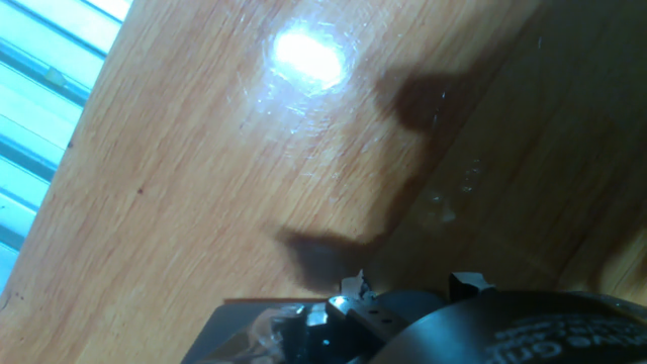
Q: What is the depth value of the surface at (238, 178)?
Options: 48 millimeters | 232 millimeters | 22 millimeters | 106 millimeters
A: 232 millimeters
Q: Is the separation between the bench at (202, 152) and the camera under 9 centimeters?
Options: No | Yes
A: No
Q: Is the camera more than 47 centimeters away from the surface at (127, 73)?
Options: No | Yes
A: No
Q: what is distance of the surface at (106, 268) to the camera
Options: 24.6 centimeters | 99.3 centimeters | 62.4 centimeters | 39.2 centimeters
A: 24.6 centimeters
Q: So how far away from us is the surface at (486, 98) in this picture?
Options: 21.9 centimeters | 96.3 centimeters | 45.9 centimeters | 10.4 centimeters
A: 21.9 centimeters
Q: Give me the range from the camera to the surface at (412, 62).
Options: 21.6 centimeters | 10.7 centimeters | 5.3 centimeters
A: 21.6 centimeters
